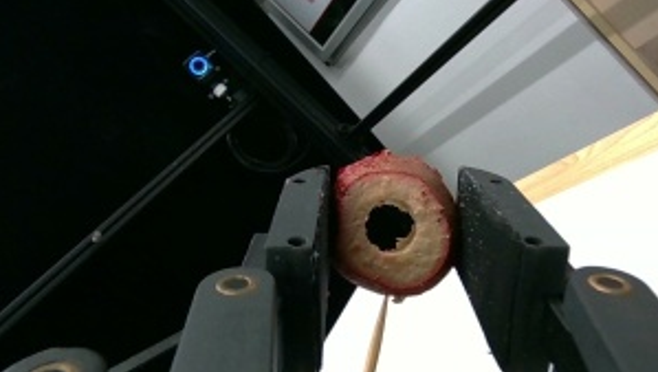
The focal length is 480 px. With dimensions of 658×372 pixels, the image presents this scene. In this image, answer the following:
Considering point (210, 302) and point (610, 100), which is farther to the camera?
point (610, 100)

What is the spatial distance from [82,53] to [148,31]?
21.4 cm

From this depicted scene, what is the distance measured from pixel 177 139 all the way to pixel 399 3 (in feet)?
2.685

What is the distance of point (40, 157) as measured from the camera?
1263 mm

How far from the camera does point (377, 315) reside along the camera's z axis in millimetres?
518

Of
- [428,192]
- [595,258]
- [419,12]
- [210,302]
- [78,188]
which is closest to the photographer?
[210,302]

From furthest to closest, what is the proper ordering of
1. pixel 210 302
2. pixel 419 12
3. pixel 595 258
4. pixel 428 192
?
pixel 419 12
pixel 595 258
pixel 428 192
pixel 210 302

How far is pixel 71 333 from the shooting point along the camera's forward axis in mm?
1166

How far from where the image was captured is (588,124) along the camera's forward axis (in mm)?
1445

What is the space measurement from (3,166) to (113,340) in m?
0.508

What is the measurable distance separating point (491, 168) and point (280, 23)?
941 millimetres

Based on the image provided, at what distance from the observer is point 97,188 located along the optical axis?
1.306 m

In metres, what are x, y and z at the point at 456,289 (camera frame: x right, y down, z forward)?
(0.114, 0.092, 0.421)

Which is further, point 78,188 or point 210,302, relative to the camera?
point 78,188

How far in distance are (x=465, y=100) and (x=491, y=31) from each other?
9.93 inches

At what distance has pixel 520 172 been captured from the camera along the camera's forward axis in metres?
1.656

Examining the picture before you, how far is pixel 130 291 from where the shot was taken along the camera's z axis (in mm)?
1263

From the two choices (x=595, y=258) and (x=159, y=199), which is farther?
(x=159, y=199)

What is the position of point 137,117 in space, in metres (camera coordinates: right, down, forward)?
(-0.556, -0.200, 1.422)

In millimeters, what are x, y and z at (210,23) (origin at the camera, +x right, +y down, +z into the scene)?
(-359, -497, 1469)

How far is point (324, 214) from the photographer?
95 millimetres

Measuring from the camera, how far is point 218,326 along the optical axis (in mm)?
62

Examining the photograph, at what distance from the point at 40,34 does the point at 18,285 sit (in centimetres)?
68.5
